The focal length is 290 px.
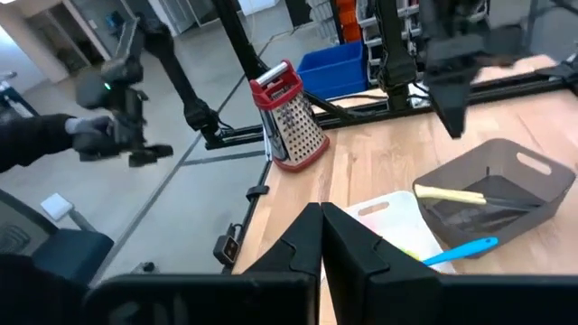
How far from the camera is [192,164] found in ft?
9.091

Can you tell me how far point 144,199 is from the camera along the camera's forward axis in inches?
101.23

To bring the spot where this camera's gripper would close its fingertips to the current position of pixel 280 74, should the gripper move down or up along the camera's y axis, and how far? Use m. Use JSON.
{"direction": "up", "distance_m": 0.233}

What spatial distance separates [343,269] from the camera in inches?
2.95

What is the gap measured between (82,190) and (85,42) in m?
3.690

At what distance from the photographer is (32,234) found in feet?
4.719

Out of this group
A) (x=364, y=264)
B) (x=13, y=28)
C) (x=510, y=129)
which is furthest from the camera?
(x=13, y=28)

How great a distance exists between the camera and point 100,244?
1.325m

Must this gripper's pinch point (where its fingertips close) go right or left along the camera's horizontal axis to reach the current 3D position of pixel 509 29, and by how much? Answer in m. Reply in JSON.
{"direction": "right", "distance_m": 0.271}

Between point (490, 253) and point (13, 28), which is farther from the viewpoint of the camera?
point (13, 28)

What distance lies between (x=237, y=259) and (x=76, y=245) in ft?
3.834

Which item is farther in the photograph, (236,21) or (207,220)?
(207,220)

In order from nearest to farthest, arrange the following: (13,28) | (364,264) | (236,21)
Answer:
(364,264)
(236,21)
(13,28)

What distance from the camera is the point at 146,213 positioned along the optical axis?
2390 millimetres

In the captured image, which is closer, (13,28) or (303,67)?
(303,67)

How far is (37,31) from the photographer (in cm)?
500.8

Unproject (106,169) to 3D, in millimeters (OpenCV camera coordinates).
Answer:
(-2101, 45, 3306)

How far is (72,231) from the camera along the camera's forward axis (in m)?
1.455

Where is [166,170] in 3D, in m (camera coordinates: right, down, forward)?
(-1.211, 0.047, 2.853)

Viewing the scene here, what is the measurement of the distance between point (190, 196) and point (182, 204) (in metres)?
0.091

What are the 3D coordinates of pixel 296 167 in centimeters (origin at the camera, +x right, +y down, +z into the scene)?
(1.7, 0.6, 76.2)

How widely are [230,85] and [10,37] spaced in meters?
4.197

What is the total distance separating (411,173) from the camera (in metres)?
0.638

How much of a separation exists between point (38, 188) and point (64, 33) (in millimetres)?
3254

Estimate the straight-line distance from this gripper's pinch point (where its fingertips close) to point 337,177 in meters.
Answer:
0.610

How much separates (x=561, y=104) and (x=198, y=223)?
1999mm

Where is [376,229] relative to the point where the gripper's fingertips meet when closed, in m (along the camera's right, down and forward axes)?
(0.150, 0.102, 0.437)
